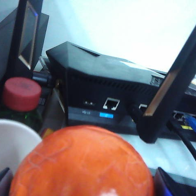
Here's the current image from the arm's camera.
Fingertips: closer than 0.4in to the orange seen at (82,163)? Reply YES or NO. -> NO
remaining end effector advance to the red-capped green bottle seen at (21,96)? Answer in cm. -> 6.2cm
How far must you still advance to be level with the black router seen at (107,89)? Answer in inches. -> 3.9in
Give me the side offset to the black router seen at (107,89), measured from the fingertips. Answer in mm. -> 13mm right
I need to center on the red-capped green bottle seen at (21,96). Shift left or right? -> left
